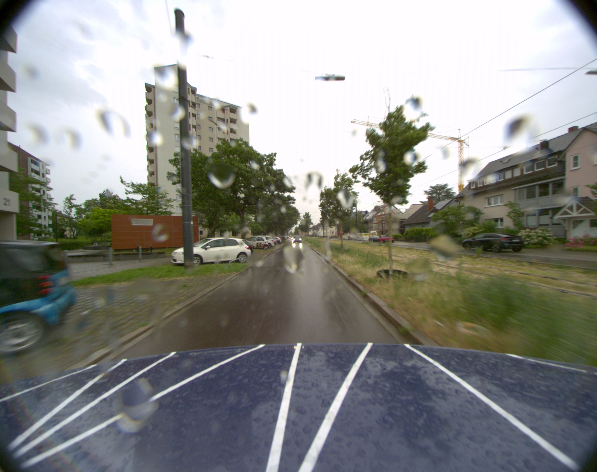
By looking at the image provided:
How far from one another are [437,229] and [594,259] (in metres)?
18.2

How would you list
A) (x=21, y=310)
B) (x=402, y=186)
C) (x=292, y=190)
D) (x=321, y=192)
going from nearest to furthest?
(x=21, y=310), (x=402, y=186), (x=292, y=190), (x=321, y=192)

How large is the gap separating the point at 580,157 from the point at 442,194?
216 feet

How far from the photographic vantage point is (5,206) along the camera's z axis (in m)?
12.6

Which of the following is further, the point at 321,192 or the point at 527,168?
the point at 527,168

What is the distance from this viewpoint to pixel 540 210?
2054cm

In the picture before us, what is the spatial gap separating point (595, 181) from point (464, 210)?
12.1 m

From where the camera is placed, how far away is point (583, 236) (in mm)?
15889

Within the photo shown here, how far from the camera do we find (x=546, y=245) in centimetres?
1832

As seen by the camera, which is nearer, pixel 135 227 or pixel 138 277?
pixel 138 277

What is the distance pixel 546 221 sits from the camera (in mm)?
20332

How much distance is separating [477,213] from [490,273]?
2383 cm

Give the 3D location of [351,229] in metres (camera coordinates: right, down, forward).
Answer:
(19.44, -3.20, 78.28)

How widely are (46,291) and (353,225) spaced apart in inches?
2794

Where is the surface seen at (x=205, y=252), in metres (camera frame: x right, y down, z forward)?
(-4.96, 0.71, 11.00)

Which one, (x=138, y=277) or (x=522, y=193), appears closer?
(x=138, y=277)

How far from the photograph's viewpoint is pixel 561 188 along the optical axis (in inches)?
880

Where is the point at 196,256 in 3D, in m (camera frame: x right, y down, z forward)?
(-5.31, 0.91, 10.74)

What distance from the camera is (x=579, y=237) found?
702 inches

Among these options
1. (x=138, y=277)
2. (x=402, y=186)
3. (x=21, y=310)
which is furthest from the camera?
(x=138, y=277)

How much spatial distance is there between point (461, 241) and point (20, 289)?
108 ft

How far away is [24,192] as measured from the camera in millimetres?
20004

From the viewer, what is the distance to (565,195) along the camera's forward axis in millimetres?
18645
